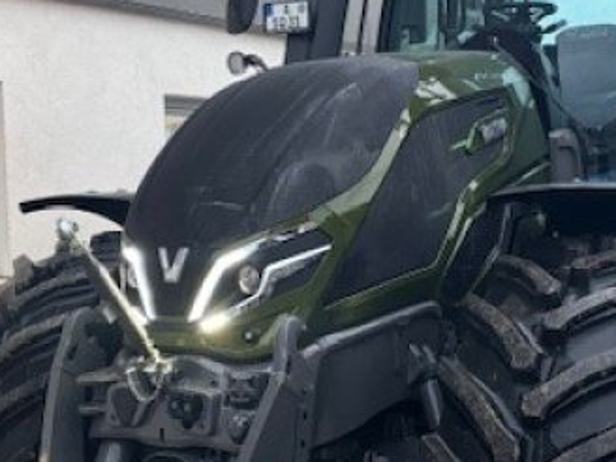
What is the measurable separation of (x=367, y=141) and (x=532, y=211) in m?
0.68

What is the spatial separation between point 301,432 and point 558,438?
60cm

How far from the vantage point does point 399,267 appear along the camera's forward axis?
3102 millimetres

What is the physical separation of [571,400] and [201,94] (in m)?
5.55

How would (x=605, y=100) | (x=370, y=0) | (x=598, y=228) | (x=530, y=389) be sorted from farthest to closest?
1. (x=370, y=0)
2. (x=605, y=100)
3. (x=598, y=228)
4. (x=530, y=389)

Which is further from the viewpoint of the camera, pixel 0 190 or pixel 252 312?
pixel 0 190

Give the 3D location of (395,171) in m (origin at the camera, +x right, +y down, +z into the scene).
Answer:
(0.23, -0.16, 3.08)

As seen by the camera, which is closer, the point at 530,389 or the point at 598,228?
the point at 530,389

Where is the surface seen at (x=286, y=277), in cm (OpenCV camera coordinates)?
(-5, 11, 286)

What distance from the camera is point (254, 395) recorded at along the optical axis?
272cm

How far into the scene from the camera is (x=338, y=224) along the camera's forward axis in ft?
9.66

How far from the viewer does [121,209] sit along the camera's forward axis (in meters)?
4.11

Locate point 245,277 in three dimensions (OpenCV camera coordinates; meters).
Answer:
(-0.15, 0.11, 2.83)

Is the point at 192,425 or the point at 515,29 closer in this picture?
the point at 192,425

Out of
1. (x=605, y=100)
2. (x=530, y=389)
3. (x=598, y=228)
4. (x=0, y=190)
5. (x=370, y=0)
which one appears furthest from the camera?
(x=0, y=190)

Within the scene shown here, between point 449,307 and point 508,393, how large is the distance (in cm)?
57

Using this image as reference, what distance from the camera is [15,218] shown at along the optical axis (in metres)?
6.56

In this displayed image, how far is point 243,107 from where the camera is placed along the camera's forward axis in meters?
3.25

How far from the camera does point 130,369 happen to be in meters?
2.83

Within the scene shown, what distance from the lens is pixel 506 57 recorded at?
3881mm

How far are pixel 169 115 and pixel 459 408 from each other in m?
5.45

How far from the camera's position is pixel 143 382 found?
9.27ft

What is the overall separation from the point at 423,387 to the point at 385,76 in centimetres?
88
